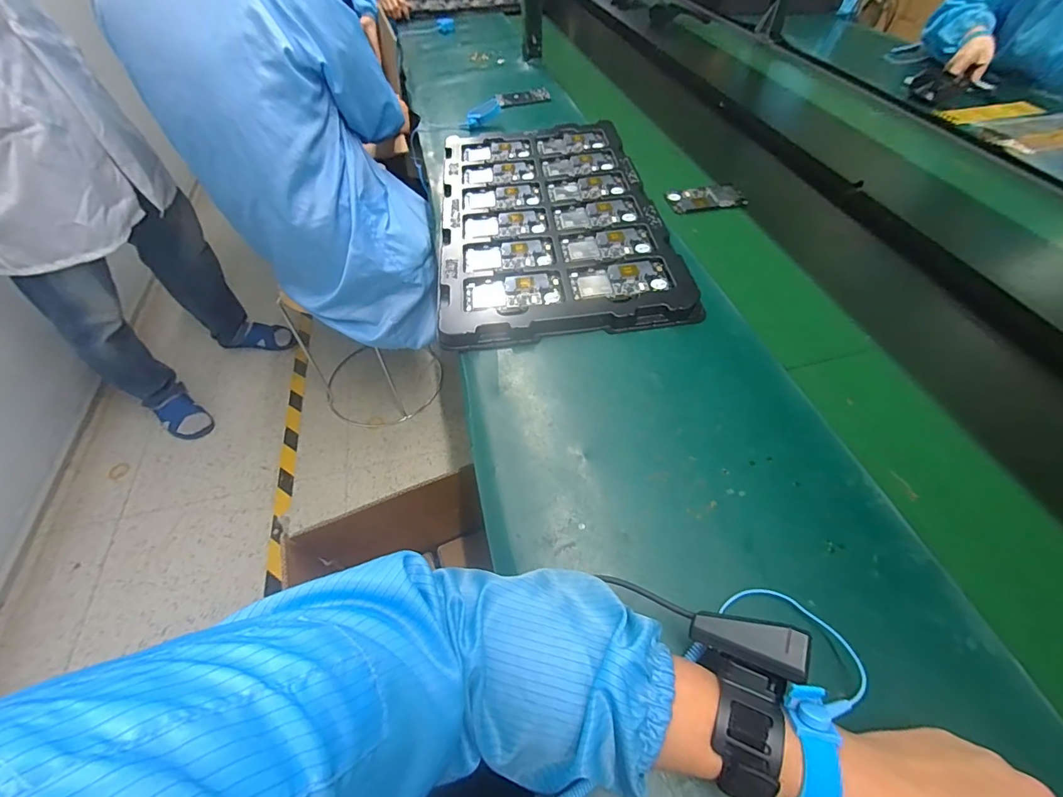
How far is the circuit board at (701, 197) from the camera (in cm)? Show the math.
Edge pixels: (667, 203), (742, 194)
Physical size ≈ 12.4 cm
Size in pixels = √((742 - 667)² + (203 - 194)²) = 76 px
Focal length ≈ 450 px
Distance from the camera = focal length × physical size / size in pixels = 450 × 12.4 / 76 = 73.4 cm
